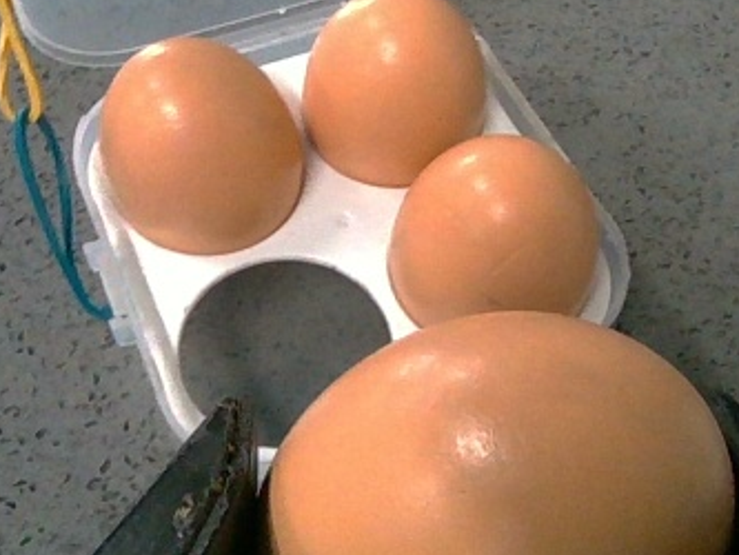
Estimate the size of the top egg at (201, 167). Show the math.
Real size ≈ 4.3 cm
Edges: (201, 41), (201, 254)
Size in the image = 254 - 41 = 213 px
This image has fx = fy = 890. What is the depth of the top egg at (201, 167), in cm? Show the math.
Depth = focal length * real size / size in the image = 890 * 4.3 / 213 = 18.0 cm
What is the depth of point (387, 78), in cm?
18.6
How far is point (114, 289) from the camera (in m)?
0.174
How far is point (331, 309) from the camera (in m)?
0.201
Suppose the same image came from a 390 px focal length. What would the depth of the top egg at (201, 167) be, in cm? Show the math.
Depth = focal length * real size / size in the image = 390 * 4.3 / 213 = 7.9 cm
